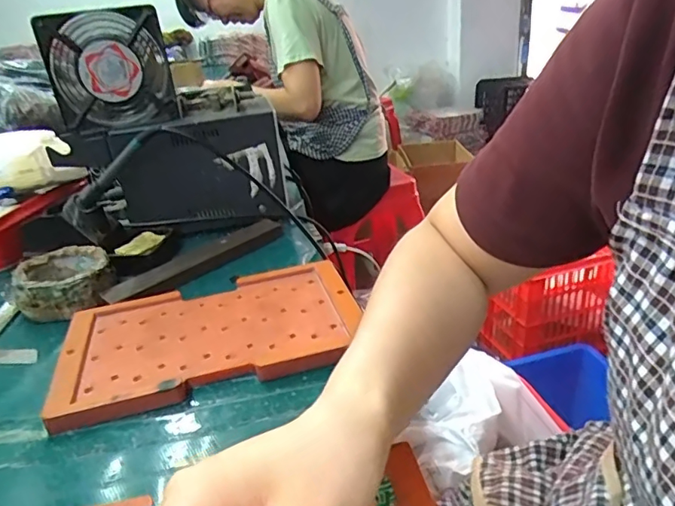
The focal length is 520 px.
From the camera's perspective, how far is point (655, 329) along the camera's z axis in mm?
226

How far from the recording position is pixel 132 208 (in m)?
0.579

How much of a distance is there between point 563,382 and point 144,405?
3.260 ft

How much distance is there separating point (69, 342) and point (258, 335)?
0.498 ft

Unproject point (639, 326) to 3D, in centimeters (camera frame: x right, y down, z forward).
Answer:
(13.6, 3.3, 23.3)

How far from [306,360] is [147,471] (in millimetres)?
128

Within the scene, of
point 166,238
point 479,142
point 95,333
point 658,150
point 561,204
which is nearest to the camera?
point 658,150

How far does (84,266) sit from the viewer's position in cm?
53.8

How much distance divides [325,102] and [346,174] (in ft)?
0.628

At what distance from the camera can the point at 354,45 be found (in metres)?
1.327

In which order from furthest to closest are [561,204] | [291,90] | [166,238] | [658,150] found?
[291,90] → [166,238] → [561,204] → [658,150]

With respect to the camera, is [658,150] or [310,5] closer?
[658,150]

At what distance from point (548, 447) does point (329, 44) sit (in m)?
1.069

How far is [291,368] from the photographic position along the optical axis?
386 millimetres

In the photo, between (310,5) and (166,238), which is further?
(310,5)

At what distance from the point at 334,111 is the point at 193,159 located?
2.689 feet

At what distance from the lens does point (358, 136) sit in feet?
4.477

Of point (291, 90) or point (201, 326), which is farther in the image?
point (291, 90)

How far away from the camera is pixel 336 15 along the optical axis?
128.7 centimetres

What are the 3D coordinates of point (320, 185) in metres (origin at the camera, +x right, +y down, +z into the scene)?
(-0.044, -0.174, 1.340)

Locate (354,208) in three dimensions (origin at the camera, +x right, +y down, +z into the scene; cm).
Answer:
(4.7, -12.5, 145.0)

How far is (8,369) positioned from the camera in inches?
16.62

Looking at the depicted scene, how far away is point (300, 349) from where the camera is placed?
398 millimetres
